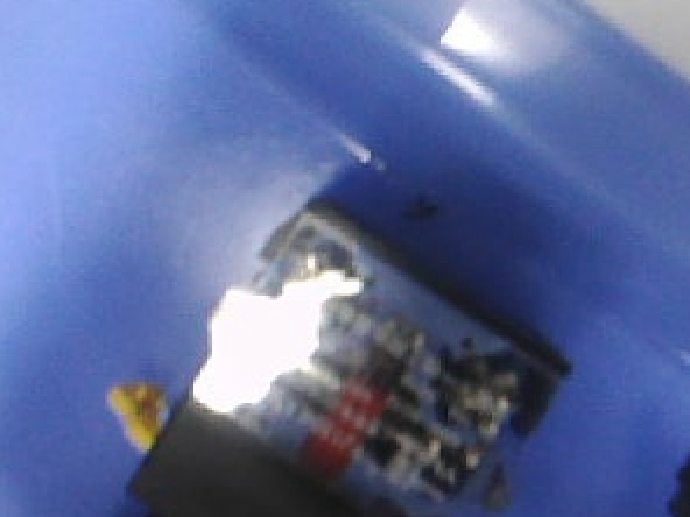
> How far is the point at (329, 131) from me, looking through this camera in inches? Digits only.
6.2
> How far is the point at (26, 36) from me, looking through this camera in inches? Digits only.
6.3
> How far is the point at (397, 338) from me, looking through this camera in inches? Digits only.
4.9
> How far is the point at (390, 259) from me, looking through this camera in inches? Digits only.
4.9
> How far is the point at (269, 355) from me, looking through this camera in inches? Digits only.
5.0
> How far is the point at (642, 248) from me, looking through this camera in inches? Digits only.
5.3
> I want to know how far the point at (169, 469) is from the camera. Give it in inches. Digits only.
5.1
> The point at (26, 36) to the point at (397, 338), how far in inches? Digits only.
2.9
